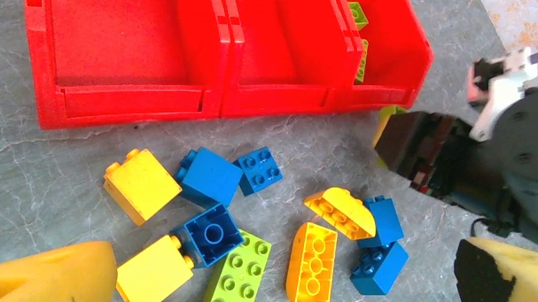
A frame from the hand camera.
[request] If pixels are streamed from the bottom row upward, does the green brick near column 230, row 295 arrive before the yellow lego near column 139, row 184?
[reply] yes
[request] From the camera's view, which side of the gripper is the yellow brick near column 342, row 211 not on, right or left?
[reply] left
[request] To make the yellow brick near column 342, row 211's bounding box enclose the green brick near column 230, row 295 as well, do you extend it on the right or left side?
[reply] left
